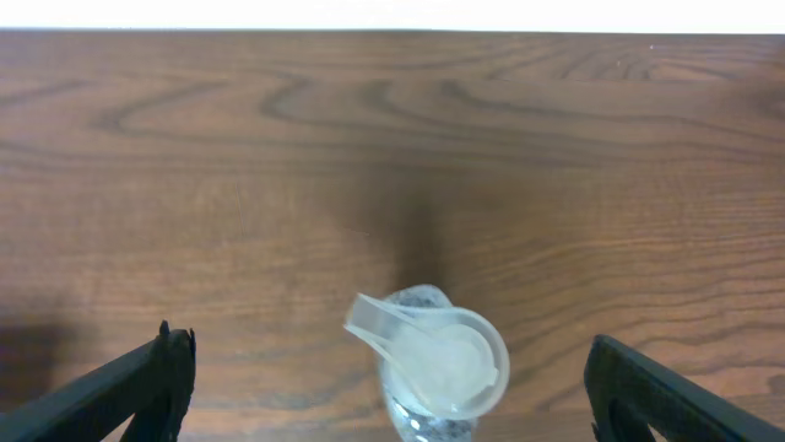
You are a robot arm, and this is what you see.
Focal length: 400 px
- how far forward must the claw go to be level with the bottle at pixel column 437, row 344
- 30 mm
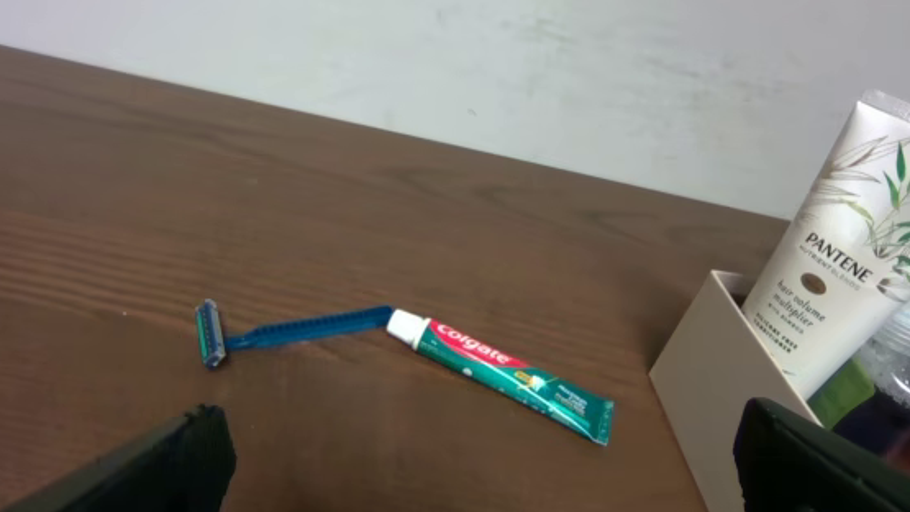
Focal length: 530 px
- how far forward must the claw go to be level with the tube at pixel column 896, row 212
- 147 mm
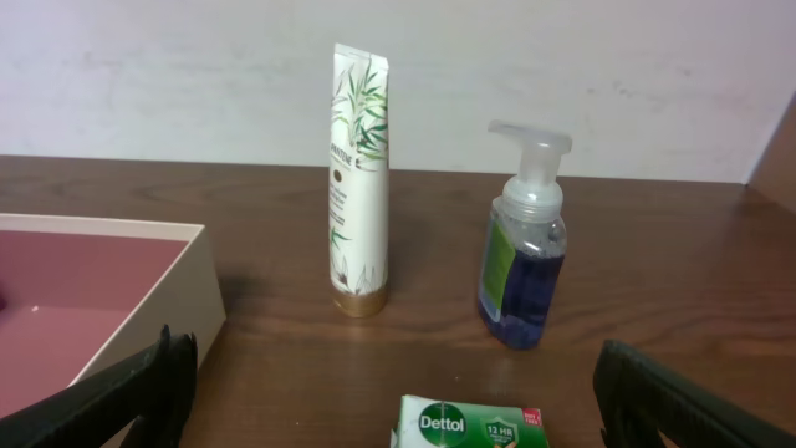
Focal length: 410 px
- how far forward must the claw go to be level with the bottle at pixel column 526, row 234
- 180 mm
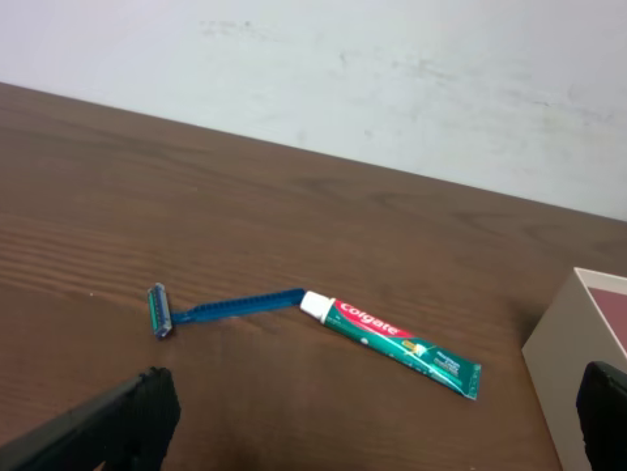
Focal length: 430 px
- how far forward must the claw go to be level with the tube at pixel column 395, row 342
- 179 mm
